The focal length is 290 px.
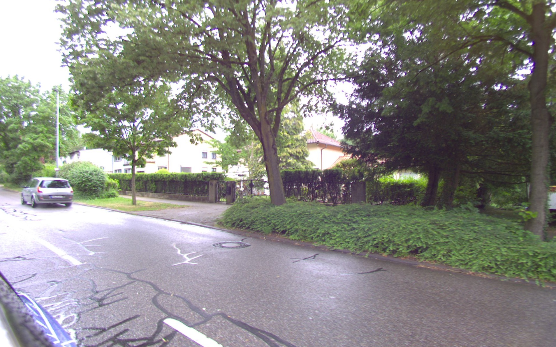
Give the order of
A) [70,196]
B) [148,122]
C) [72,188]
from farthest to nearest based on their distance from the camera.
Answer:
[72,188] → [70,196] → [148,122]

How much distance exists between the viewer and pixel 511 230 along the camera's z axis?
575 cm

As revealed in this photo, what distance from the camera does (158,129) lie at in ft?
51.9

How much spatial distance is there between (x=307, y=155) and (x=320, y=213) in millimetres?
13119

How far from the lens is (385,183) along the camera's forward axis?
1454 centimetres

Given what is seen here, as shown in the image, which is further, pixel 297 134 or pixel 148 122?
pixel 297 134

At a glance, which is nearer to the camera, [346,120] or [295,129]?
[346,120]

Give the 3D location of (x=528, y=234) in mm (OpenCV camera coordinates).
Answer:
(5140, 1224, 6048)

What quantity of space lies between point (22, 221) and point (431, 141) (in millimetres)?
14624

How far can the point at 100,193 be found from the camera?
21.2 meters

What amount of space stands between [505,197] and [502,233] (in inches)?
1788

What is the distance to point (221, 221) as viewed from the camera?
404 inches

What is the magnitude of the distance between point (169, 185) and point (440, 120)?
58.6 feet

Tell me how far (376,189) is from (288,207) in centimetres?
581

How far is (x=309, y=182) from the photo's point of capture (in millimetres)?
13639

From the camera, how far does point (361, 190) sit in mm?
11842

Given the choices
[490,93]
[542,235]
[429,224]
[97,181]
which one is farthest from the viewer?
[97,181]

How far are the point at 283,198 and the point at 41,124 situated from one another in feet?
124

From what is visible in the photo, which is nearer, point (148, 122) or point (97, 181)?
point (148, 122)

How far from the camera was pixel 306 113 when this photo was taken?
13.7 meters

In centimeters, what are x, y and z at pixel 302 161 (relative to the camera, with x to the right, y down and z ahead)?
(176, -85, 2099)

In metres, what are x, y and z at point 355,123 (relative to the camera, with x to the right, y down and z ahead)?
(2.95, -1.83, 11.10)

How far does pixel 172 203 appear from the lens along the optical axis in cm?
1861
